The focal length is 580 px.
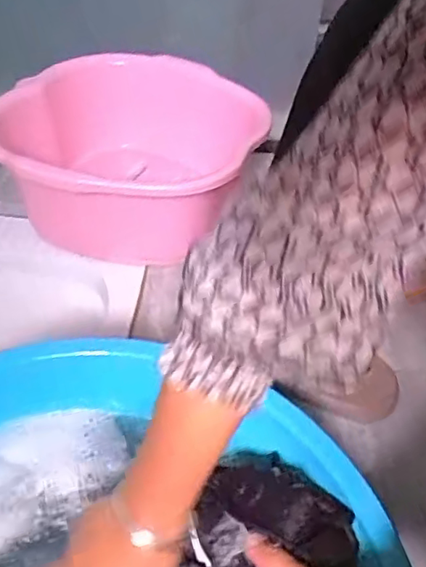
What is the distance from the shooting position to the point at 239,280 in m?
0.331

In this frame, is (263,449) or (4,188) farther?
(4,188)

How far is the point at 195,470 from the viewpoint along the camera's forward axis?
38.4 cm

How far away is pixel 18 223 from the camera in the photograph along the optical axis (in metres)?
0.944

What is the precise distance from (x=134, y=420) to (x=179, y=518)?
0.611 feet

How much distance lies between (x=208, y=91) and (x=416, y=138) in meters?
0.790

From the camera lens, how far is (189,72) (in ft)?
3.158

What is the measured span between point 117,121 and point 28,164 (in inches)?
11.90

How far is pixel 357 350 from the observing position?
34.1cm

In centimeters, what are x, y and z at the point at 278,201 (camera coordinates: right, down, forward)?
(3.6, -4.6, 32.1)

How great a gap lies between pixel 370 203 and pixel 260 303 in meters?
0.088

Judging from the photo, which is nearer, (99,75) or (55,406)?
(55,406)

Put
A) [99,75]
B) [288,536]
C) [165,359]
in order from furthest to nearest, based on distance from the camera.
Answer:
[99,75]
[288,536]
[165,359]

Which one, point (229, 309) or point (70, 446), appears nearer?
point (229, 309)

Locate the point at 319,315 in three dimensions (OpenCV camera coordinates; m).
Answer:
(0.060, 0.018, 0.328)

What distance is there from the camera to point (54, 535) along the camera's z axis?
1.645 feet

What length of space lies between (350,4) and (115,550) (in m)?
0.440

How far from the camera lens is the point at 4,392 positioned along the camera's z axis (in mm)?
546

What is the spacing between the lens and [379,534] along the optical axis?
0.453 metres

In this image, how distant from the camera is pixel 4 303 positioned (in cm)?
92.2

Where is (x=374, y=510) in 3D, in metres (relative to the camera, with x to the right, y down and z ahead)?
(0.127, 0.179, 0.461)

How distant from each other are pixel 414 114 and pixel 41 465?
0.445 meters

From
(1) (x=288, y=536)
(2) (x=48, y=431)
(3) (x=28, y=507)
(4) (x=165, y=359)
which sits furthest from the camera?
(2) (x=48, y=431)
